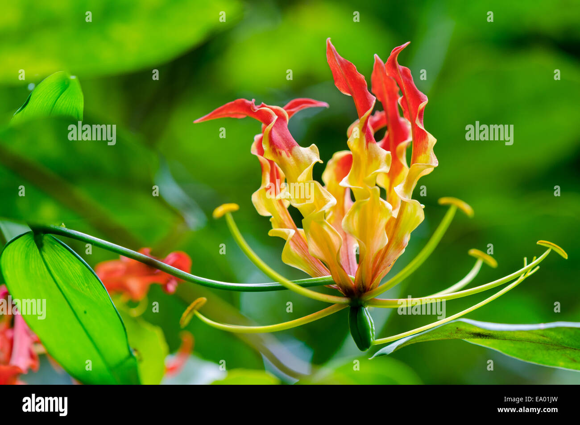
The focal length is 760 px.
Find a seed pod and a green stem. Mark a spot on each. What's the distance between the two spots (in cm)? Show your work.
Seed pod: pixel (361, 327), depth ~ 17.0 cm
Green stem: pixel (174, 269), depth ~ 16.1 cm
Offset in the image plane ~ 4.3 cm
Depth offset = 17.0 - 16.1 = 0.9 cm
Total distance = sqrt(offset in the image plane**2 + depth offset**2) = sqrt(4.3**2 + 0.9**2) = 4.4 cm
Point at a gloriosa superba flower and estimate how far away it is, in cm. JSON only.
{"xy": [344, 213], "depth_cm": 18.6}
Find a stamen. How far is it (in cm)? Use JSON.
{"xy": [456, 294], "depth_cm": 17.1}
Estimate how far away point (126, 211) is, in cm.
20.4
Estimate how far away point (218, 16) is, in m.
0.227
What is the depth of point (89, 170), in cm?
19.5
